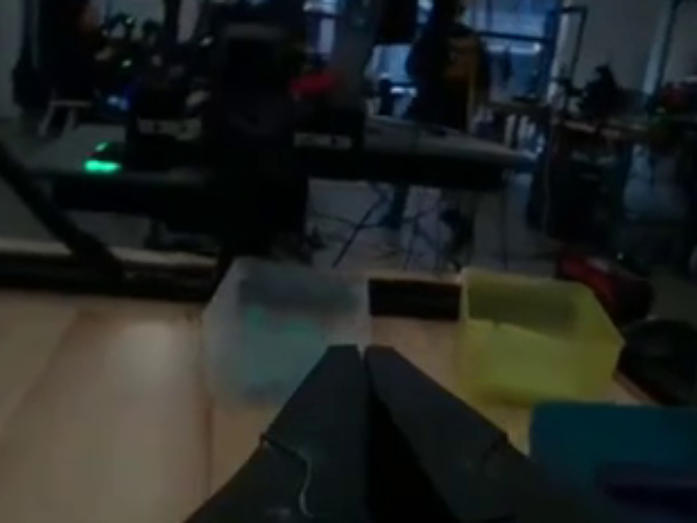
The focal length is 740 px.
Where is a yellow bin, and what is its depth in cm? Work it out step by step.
Location: (539, 349)
Edge pixels: (460, 332), (619, 352)
Size in the image = sqrt((619 - 460)^2 + (352 - 332)^2) = 160 px
Actual size: about 12.5 cm
Depth = focal length * actual size / size in the image = 740 * 12.5 / 160 = 57.8 cm
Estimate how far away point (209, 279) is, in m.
0.790
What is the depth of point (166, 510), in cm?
42.2
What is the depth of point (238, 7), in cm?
63.5
